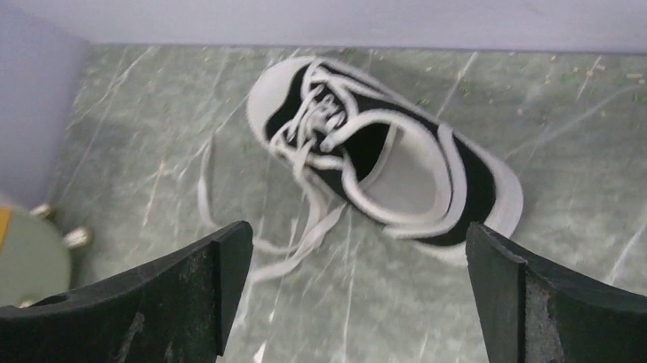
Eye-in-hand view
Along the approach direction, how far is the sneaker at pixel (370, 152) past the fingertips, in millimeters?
Still 100 mm.

